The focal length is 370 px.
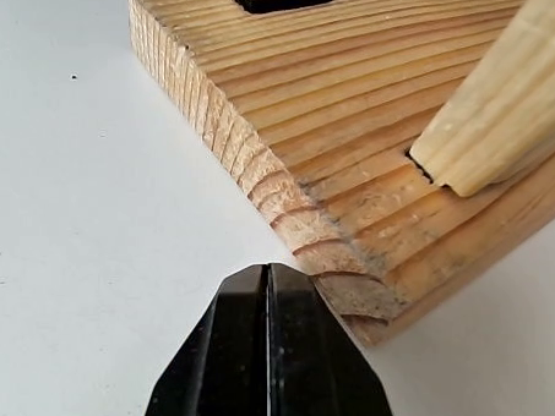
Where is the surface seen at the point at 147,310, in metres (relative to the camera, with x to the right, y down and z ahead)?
(-0.035, 0.028, 0.096)

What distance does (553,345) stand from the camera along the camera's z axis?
0.11 metres

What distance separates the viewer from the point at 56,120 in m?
0.13

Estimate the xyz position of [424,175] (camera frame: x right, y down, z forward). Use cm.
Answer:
(4.2, -0.9, 11.1)

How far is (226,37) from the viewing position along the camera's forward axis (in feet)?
0.47

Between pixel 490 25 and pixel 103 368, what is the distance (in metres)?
0.21

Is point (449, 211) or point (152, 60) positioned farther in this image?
point (152, 60)

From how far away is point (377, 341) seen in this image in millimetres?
99

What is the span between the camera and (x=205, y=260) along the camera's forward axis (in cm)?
11.0

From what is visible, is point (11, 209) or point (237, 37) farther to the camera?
point (237, 37)

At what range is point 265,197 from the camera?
11.9 cm

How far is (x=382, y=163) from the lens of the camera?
0.11 meters

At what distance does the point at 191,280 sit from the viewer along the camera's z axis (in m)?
0.10

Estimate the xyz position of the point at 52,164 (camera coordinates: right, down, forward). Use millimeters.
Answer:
(-74, -14, 121)

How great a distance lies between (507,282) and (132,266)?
0.12m

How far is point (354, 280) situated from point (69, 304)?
2.97 inches

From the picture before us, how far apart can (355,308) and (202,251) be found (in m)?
0.05

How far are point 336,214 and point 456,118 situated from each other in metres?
0.04

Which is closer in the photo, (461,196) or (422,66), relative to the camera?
(461,196)

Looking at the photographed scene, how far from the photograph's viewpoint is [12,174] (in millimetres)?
116

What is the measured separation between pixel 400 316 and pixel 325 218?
0.03 metres
